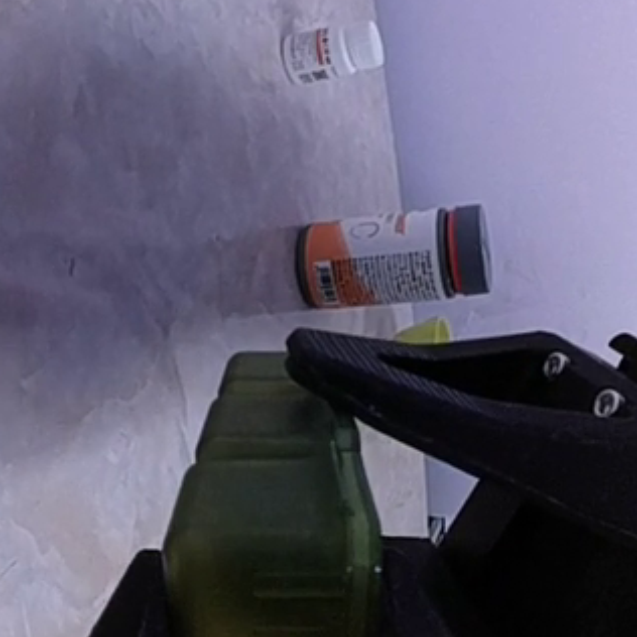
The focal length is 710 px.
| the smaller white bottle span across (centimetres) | 3.2 |
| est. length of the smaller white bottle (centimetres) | 6.1 |
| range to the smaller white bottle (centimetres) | 42.9 |
